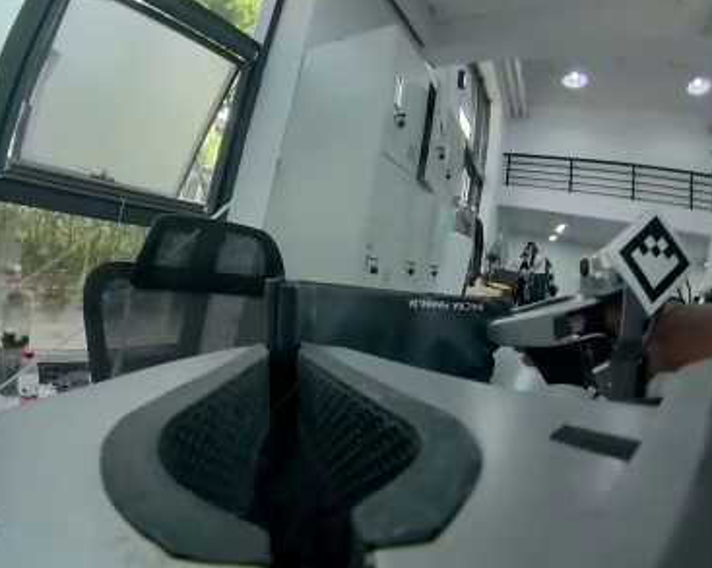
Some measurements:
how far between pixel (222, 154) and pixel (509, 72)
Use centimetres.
Best guess: 689.9 centimeters.

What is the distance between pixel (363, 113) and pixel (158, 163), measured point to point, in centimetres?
I'd say 97.3 centimeters.

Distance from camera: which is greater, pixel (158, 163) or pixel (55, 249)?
Pixel (158, 163) is the more distant one.

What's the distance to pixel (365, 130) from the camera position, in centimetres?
Approximately 81.0 centimeters.

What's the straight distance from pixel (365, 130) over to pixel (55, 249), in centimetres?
My estimate is 124.8 centimeters.

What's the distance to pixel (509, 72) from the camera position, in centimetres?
It's 518.6 centimeters away.

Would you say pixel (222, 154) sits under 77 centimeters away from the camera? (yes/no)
No

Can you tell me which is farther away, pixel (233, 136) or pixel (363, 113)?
Pixel (233, 136) is more distant.

